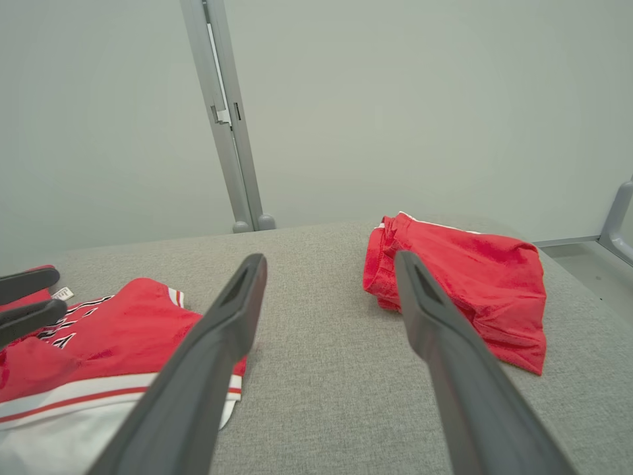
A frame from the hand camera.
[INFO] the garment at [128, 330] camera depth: 0.230m
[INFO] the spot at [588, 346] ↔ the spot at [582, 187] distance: 0.704m
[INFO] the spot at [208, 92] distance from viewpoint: 0.627m
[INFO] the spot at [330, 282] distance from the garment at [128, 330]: 0.185m
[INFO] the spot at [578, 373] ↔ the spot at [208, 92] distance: 0.684m
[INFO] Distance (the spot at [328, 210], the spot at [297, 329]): 0.519m
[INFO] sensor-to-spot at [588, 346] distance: 0.256m
